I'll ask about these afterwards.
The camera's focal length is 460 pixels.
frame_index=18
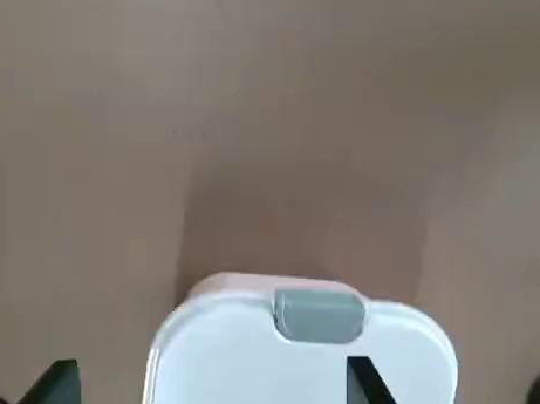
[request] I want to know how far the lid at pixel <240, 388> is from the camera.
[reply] 32.1 centimeters
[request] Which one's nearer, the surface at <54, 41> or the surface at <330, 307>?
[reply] the surface at <330, 307>
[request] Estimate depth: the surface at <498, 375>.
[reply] 53.5 centimeters
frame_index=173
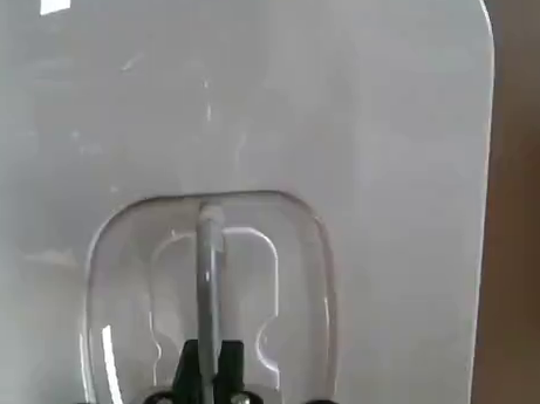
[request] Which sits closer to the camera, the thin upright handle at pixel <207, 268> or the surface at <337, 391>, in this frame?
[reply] the thin upright handle at pixel <207, 268>
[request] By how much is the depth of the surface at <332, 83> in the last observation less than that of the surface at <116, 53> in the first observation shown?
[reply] 26.4 centimeters
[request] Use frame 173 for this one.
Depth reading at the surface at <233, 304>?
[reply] 16.9 centimeters
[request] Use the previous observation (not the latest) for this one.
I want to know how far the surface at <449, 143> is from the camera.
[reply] 48.6 centimeters
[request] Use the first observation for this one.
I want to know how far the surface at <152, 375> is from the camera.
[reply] 31.4 centimeters
